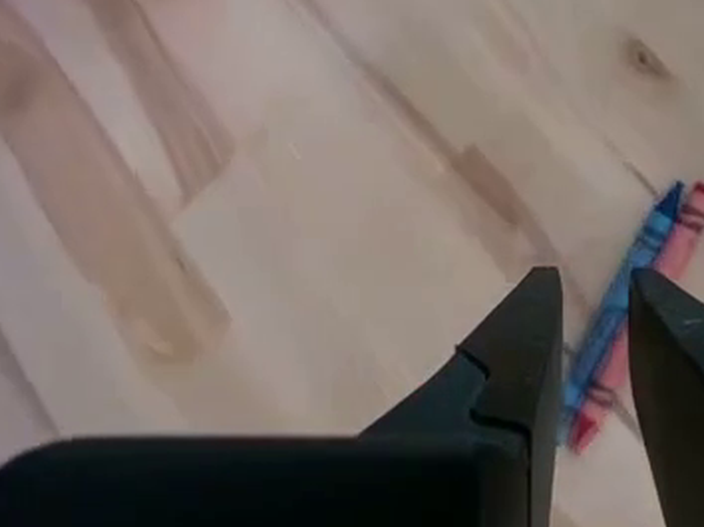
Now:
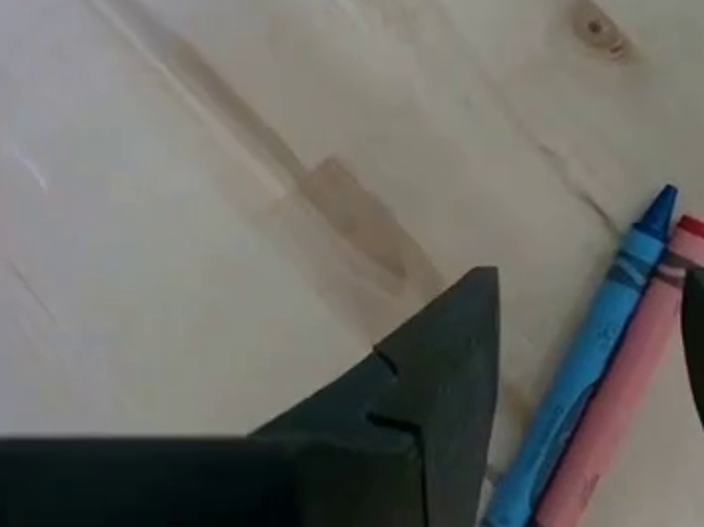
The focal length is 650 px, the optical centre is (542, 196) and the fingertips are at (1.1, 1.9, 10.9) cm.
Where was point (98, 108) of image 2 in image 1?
[334, 113]
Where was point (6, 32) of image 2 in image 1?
[282, 65]
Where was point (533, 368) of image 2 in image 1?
[596, 286]
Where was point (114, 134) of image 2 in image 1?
[343, 130]
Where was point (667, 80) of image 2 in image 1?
[692, 93]
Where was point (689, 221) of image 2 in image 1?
[701, 186]
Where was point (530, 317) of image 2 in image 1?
[595, 253]
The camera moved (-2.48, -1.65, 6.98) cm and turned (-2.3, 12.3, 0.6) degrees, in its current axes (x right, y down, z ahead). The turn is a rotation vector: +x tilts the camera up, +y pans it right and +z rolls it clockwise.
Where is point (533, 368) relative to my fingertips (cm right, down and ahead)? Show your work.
Match in image 1: (596, 286)
Lens distortion: small
Corrected for the turn = (596, 286) rotated by (2.3, -12.3, -0.6) degrees = (457, 260)
Shift in y = 260 - 368 = -108 px
Pixels from centre = 260 - 196 = 64 px
Depth = (focal length × move down - pixels from centre × move ahead) / shift = (650 × (-1.65) - 64 × 6.98) / (-108) = (-1072.5 - 446.72) / (-108) = -1519.22 / (-108) = 14.1 cm
Right of the camera = (x - centre x) × depth / focal length = (533 - 542) × 14.1 / 650 = -0.2 cm
Down from the camera = (y - centre y) × depth / focal length = (368 - 196) × 14.1 / 650 = 3.7 cm
Offset = (right, down, depth) - fingertips = (-0.2, 3.7, 14.1) - (1.1, 1.9, 10.9) = (-1.3, 1.8, 3.2) cm
Between the fingers? no
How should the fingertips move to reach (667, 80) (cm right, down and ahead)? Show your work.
Match in image 1: (692, 93)
Lens distortion: small
Corrected for the turn = (692, 93) rotated by (2.3, -12.3, -0.6) degrees = (549, 68)
Shift in x = 549 - 667 = -118 px
Pixels from centre = 549 - 542 = 7 px
Depth = (focal length × move right - pixels from centre × move ahead) / shift = (650 × (-2.48) - 7 × 6.98) / (-118) = (-1612 - 48.86) / (-118) = -1660.86 / (-118) = 14.1 cm
Right of the camera = (x - centre x) × depth / focal length = (667 - 542) × 14.1 / 650 = 2.7 cm
Down from the camera = (y - centre y) × depth / focal length = (80 - 196) × 14.1 / 650 = -2.5 cm
Offset = (right, down, depth) - fingertips = (2.7, -2.5, 14.1) - (1.1, 1.9, 10.9) = (1.6, -4.4, 3.2) cm
Between the fingers? no
